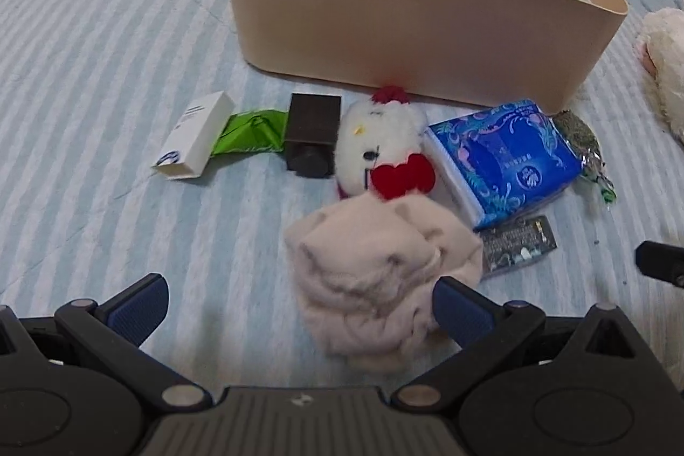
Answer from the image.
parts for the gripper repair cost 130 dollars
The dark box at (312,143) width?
about 3.0 centimeters
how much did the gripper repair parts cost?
the parts cost 130 dollars.
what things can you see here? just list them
white box, green packet, dark box, plush toy, blue pack, beige cloth, beige bin, gripper
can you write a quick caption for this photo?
a gripper reaches toward a crumpled cloth and a row of small items on a striped sheet.
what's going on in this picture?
a black two-fingered gripper is held over a striped bedsheet, with a bunched-up cloth, a plush toy and some small packs in front of a bin.
